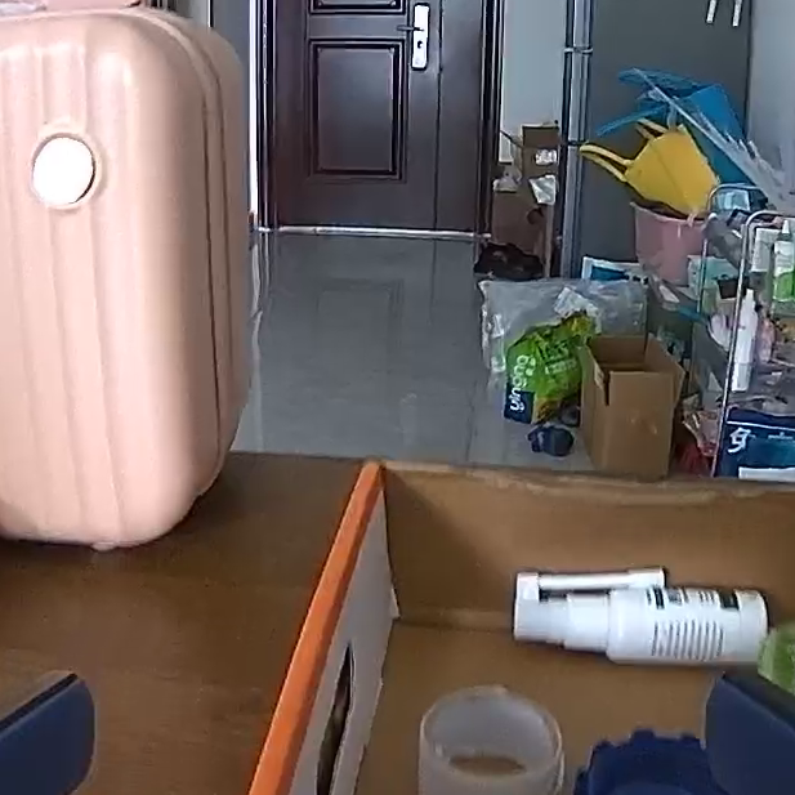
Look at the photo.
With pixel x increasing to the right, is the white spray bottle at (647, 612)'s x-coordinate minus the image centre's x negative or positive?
positive
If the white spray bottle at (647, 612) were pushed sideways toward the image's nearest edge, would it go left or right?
right
